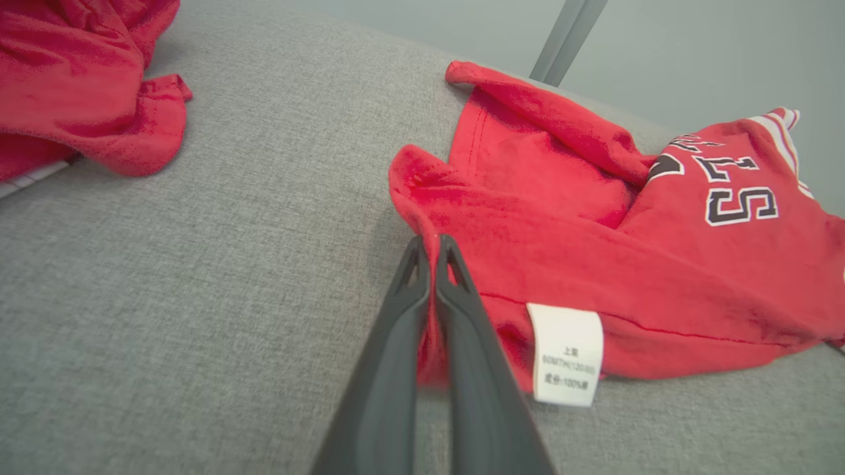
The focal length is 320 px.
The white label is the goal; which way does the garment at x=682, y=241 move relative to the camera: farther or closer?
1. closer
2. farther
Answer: 1
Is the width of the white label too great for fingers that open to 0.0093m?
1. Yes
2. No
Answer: 1
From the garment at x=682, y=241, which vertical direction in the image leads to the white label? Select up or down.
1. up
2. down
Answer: 2
